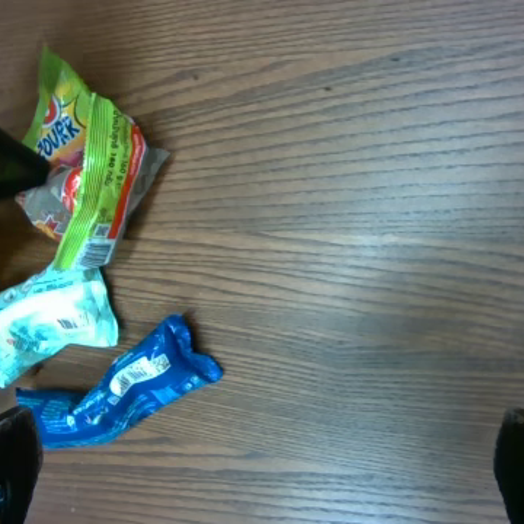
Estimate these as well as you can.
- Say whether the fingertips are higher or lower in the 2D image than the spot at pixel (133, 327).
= lower
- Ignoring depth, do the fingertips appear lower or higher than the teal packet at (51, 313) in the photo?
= lower
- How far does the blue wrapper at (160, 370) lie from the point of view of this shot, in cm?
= 33.6
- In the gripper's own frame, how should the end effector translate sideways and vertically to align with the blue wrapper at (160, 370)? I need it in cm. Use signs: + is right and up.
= (-7.5, -14.0)
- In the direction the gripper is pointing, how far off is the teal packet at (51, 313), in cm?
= 23.6
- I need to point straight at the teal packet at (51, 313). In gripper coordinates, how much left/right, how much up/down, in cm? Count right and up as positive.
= (-16.4, -11.5)
